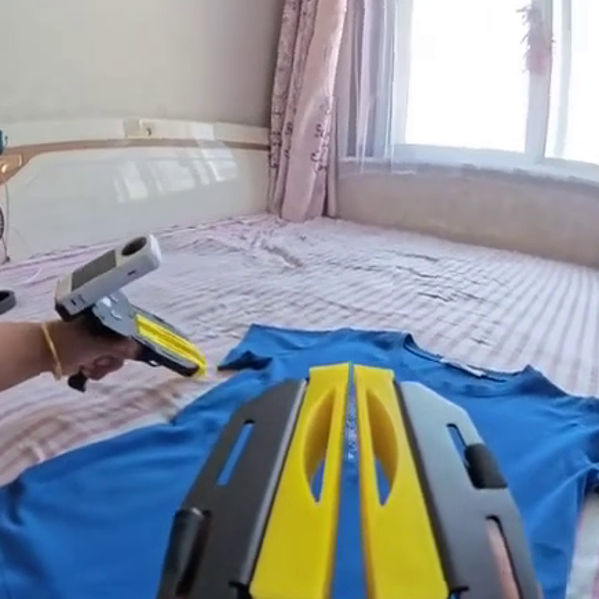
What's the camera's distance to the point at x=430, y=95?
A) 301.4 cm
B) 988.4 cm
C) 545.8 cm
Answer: A
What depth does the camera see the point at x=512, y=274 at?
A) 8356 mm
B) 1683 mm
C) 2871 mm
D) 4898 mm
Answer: B
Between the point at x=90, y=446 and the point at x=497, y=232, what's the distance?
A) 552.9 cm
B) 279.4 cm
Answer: B
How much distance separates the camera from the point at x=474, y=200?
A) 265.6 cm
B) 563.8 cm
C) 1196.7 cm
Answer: A
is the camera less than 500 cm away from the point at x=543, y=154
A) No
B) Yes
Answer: B
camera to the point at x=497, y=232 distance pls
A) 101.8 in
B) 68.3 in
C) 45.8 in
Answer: A
